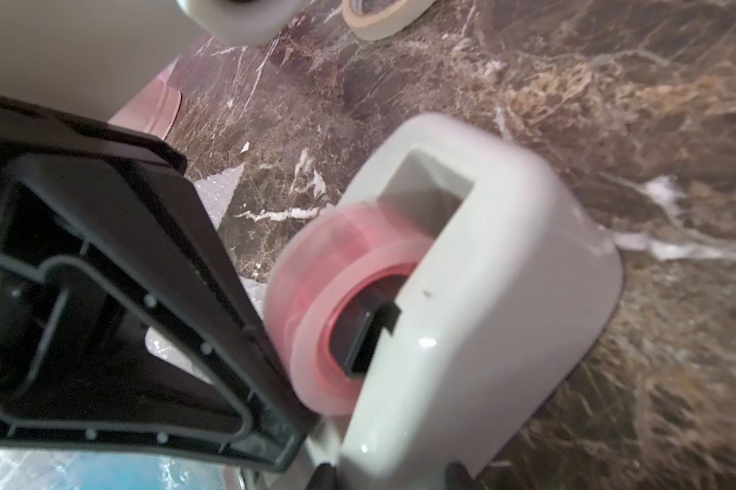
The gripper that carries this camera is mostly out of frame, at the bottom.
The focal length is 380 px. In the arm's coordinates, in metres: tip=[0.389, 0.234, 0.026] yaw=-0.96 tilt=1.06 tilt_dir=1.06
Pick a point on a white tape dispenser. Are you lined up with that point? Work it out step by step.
White tape dispenser: pixel (486, 303)
Going straight down, the gripper lands at: (391, 485)
Gap right in the picture ≈ 0.039 m
Gap up in the picture ≈ 0.030 m
Picture right, in the arm's axes = (cos(yaw), sin(yaw)) = (cos(-0.96), sin(-0.96)) = (0.574, -0.819)
Picture up, in the arm's axes = (-sin(yaw), cos(yaw)) = (0.819, 0.574)
Move = gap right · picture right + gap up · picture up = 0.039 · (0.574, -0.819) + 0.030 · (0.819, 0.574) = (0.047, -0.015) m
Goal = tip + move = (0.389, 0.234) + (0.047, -0.015) = (0.436, 0.219) m
Distance to move = √(0.047² + (-0.015)²) = 0.049 m
Lined up (within 0.02 m)? 0.049 ≥ 0.02, so no
